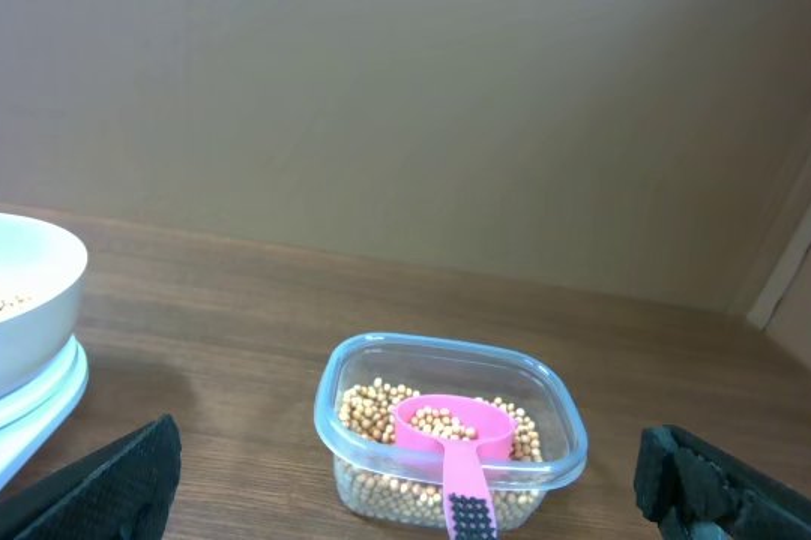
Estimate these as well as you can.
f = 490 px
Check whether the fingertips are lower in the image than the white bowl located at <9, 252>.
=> Yes.
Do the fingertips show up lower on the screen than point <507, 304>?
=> Yes.
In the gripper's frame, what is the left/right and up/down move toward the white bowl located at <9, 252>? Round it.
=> Move the gripper 29 cm to the left and 6 cm down.
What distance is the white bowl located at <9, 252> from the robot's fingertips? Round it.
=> Something like 38 cm.
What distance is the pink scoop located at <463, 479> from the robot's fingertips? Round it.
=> Something like 15 cm.
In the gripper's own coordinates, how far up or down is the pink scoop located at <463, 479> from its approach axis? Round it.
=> The gripper's vertical error to the pink scoop located at <463, 479>, expressed in its own frame, is 11 cm down.
